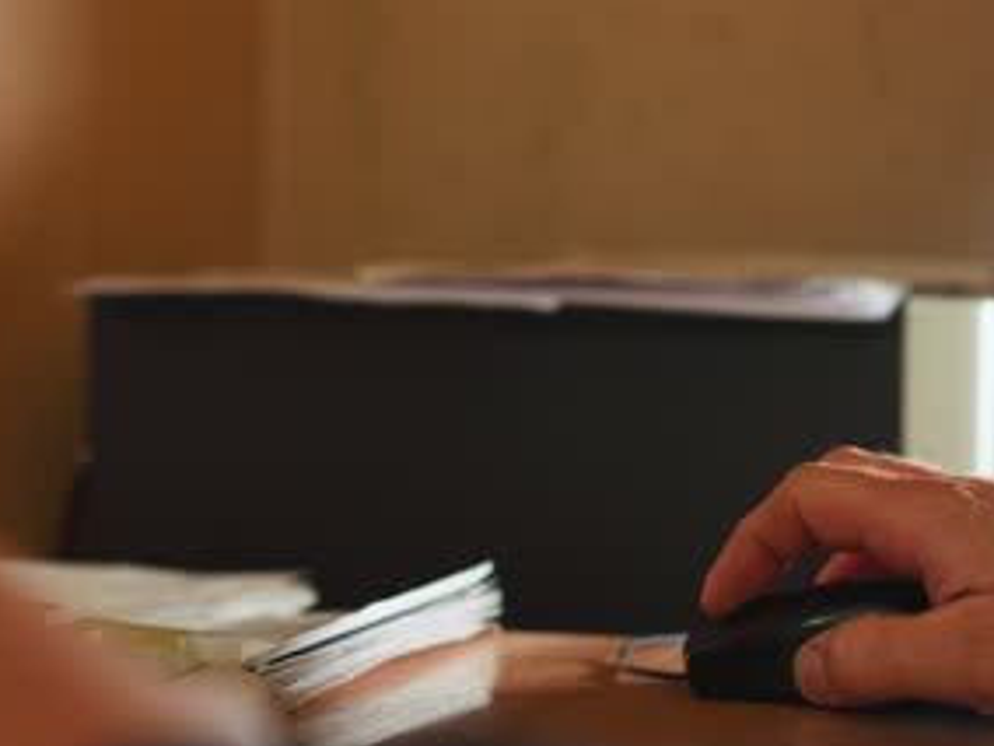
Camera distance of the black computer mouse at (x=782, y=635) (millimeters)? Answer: ~819 millimeters
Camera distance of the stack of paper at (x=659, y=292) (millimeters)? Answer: ~1144 millimeters
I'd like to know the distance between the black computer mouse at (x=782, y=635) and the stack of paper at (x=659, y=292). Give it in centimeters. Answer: ~34.4 centimeters
